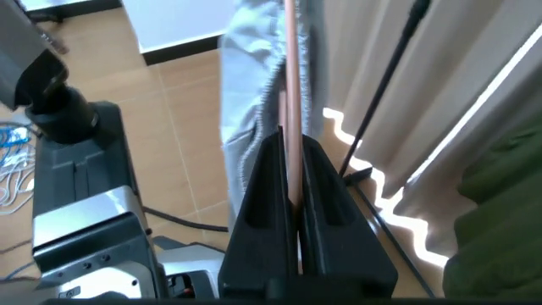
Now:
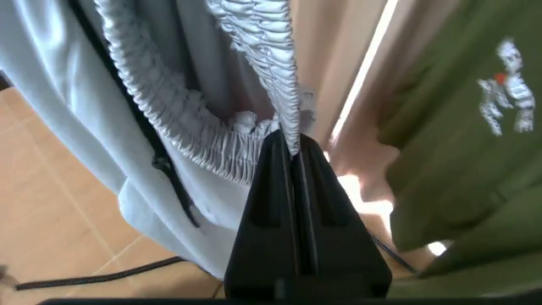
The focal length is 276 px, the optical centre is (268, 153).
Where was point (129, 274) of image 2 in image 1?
[204, 227]
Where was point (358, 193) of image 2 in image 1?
[423, 240]
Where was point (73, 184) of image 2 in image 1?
[186, 145]
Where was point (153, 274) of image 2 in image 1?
[221, 236]
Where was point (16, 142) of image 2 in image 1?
[158, 102]
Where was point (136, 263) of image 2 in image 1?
[211, 221]
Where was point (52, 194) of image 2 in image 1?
[170, 148]
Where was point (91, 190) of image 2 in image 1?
[196, 154]
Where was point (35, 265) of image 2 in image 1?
[145, 195]
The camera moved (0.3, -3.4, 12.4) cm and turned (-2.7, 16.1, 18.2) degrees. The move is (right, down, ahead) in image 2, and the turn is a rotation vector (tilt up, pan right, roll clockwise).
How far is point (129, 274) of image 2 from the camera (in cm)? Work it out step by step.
Same point in image 1: (204, 227)
Lens distortion: small
With the camera's turn undone = (204, 227) rotated by (2.7, -16.1, -18.2) degrees = (145, 250)
Shift in y = 250 − 274 = -24 px
Pixels from centre = 250 − 153 = 97 px
Depth = (focal length × move down − pixels from centre × move ahead) ÷ shift = (276 × (-3.4) − 97 × 12.4) ÷ (-24) = (-938.4 − 1202.8) ÷ (-24) = -2141.2 ÷ (-24) = 89.2 cm
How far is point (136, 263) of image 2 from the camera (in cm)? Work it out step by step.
Same point in image 1: (211, 221)
Lens distortion: small
With the camera's turn undone = (211, 221) rotated by (2.7, -16.1, -18.2) degrees = (151, 241)
Shift in y = 241 − 263 = -22 px
Pixels from centre = 241 − 153 = 88 px
Depth = (focal length × move down − pixels from centre × move ahead) ÷ shift = (276 × (-3.4) − 88 × 12.4) ÷ (-22) = (-938.4 − 1091.2) ÷ (-22) = -2029.6 ÷ (-22) = 92.3 cm
